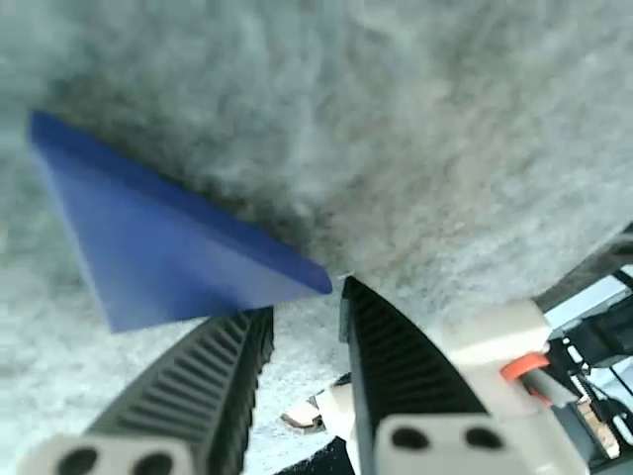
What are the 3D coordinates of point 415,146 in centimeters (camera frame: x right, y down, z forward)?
(2.4, -1.9, 9.7)

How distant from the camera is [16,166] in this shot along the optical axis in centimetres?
7.1

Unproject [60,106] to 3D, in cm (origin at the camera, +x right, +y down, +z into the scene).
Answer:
(-3.5, -1.8, 6.5)

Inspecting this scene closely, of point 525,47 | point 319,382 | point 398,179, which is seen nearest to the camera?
point 525,47

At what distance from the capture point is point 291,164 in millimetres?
90

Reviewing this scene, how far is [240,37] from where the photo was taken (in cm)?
6.5

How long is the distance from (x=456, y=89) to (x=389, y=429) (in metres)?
0.063

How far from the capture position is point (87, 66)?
0.201 feet

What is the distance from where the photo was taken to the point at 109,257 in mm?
85

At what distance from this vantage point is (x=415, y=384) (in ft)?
0.296

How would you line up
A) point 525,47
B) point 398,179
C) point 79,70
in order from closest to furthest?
point 79,70 → point 525,47 → point 398,179

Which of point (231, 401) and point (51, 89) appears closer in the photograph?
point (51, 89)

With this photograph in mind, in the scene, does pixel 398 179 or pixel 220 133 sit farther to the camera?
pixel 398 179

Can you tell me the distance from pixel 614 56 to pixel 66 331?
141mm

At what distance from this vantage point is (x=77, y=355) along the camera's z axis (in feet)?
0.415

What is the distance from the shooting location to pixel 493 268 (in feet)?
0.569

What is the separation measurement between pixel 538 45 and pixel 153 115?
0.070m

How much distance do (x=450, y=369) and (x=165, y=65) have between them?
7.8 cm

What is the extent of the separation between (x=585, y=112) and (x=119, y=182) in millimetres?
103

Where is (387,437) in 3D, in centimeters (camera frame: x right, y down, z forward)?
(1.3, 3.3, 7.4)

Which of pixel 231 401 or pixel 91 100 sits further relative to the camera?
pixel 231 401

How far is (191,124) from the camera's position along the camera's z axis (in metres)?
0.074
